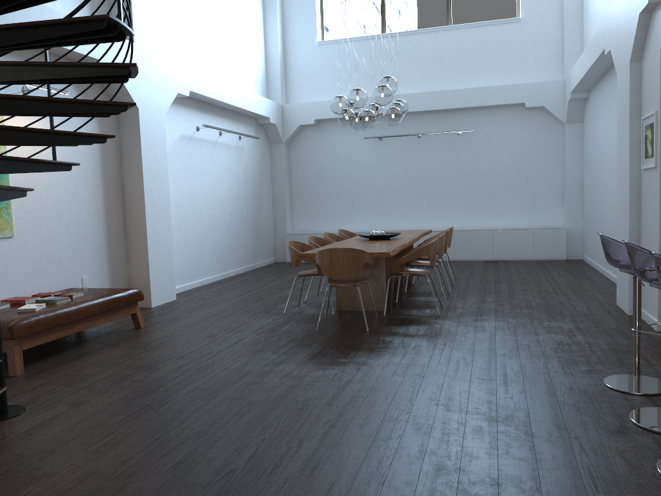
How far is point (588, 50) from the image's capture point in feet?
26.5

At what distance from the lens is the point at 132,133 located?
7.27m

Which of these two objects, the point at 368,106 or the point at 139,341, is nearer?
the point at 139,341

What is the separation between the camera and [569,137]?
10.7 m

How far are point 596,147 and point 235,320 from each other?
6.52 m

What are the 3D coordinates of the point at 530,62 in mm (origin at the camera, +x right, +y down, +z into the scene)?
(3842, -3569, 11010)

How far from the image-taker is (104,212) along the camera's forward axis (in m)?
7.02

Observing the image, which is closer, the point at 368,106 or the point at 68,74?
the point at 68,74

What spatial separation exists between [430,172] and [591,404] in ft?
28.2

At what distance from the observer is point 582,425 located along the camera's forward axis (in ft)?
10.4

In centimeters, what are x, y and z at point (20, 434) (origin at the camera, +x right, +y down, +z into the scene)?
(-182, 110, 336)

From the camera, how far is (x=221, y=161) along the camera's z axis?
10.0 m

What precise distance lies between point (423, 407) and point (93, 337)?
12.4 ft

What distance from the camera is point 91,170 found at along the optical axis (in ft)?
22.3

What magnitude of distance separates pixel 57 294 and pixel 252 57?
24.0ft

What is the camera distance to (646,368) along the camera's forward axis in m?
4.14

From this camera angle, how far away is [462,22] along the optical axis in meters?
11.6

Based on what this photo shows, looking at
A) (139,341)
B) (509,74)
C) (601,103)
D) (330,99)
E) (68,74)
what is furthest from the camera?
(330,99)

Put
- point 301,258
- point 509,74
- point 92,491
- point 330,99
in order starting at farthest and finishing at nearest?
point 330,99 → point 509,74 → point 301,258 → point 92,491

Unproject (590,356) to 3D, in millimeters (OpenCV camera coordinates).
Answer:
(2046, 849, 4496)

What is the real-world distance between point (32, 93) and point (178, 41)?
3279 millimetres

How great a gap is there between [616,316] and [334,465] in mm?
4207

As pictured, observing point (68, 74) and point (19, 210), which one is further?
point (19, 210)
